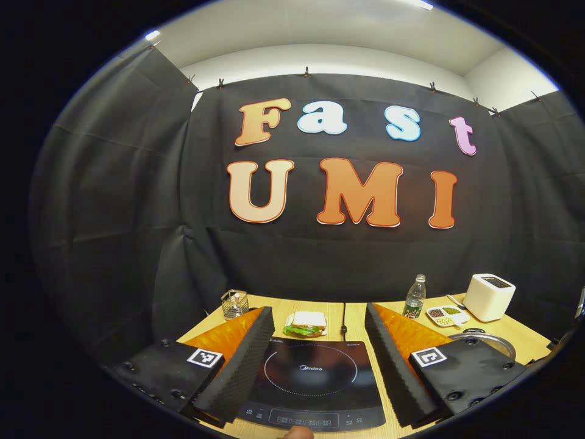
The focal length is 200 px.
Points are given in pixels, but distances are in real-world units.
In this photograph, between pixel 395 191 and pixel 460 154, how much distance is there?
511mm

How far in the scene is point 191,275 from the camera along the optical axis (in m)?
0.860

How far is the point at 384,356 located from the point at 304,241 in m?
0.753

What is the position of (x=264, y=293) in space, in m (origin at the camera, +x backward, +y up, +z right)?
(-0.879, -0.405, -0.146)

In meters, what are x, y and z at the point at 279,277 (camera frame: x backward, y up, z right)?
(-0.859, -0.302, -0.065)

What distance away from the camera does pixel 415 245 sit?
748mm

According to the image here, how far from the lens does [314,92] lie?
81.6 centimetres

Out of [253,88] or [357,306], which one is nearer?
[357,306]

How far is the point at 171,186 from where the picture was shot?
0.796 m

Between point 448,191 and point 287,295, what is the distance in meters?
0.975

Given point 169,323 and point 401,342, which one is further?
point 169,323

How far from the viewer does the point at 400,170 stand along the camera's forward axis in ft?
2.439

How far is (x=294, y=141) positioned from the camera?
0.832 meters

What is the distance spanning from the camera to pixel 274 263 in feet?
2.820

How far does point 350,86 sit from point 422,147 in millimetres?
533

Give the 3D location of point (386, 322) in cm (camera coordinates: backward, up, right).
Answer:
(-10.2, -7.9, 6.0)

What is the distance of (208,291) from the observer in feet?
2.926

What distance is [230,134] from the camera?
0.886 metres

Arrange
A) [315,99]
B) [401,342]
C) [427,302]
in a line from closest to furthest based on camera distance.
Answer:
[401,342]
[427,302]
[315,99]

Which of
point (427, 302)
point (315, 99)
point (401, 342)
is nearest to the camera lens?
point (401, 342)

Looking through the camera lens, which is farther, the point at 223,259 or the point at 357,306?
the point at 223,259

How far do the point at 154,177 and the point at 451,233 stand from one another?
1426 millimetres

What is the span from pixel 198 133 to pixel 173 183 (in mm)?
338
